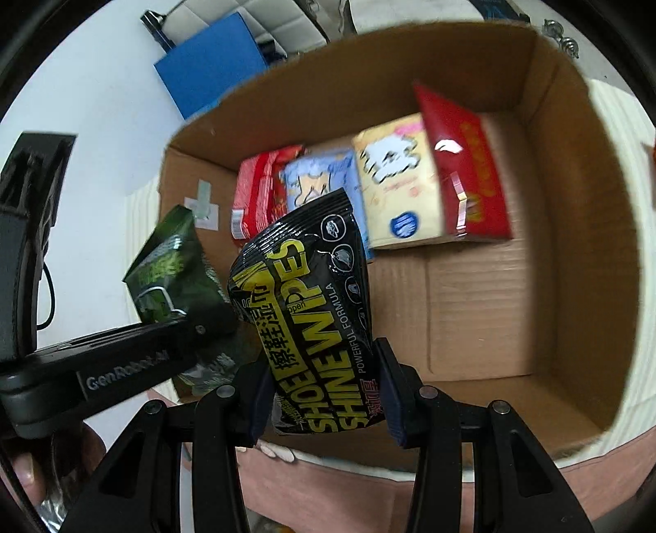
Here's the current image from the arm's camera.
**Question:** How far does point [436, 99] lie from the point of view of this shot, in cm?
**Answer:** 13.6 cm

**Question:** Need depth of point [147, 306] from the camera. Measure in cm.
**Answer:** 12.6 cm

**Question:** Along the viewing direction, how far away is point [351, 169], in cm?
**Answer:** 18.8 cm

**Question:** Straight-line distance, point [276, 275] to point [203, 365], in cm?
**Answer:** 9.5 cm

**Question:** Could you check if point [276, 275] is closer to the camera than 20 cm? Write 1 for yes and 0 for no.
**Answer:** 1

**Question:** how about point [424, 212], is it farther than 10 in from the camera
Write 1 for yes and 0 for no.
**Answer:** 0

